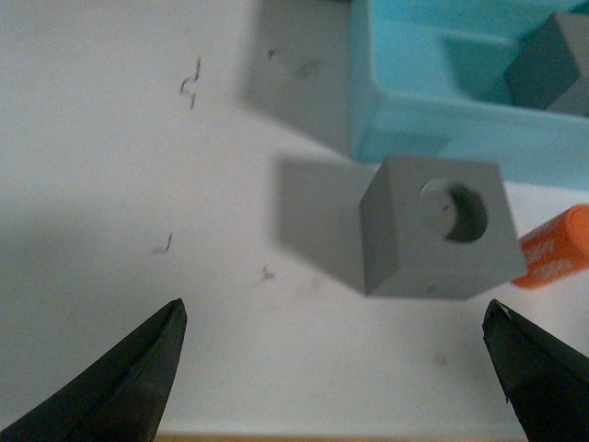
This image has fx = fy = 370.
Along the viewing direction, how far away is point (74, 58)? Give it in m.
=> Estimated at 0.381 m.
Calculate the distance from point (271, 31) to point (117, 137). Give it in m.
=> Straight line: 0.220 m.
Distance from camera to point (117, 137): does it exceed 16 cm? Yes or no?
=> Yes.
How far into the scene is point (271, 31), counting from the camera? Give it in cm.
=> Estimated at 43.2 cm.
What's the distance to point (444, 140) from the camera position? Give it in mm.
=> I'd estimate 316 mm.
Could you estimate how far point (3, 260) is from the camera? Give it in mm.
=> Roughly 289 mm.
